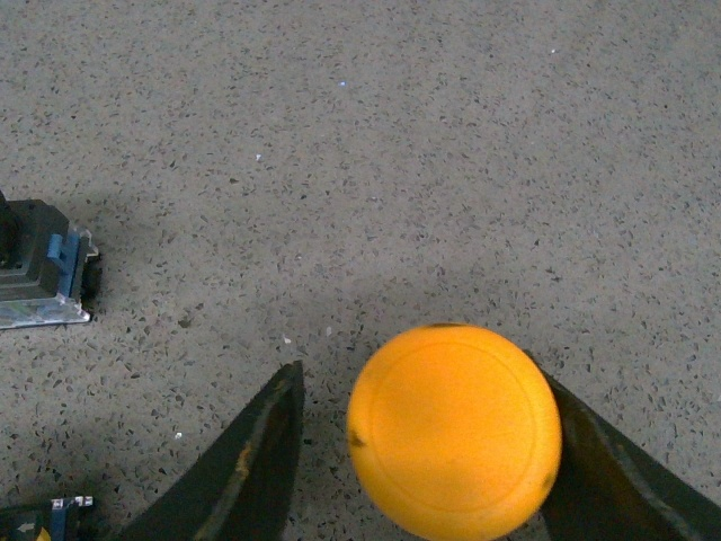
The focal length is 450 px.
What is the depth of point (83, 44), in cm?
22.7
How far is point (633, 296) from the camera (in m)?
0.18
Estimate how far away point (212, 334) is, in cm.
16.1
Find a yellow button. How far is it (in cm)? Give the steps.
Position in the image: (454, 423)
Edge pixels: (347, 432), (560, 432)
Size in pixels = 560 - 347 = 213 px
Actual size: about 3.7 cm
Depth = focal length * actual size / size in pixels = 450 * 3.7 / 213 = 7.8 cm
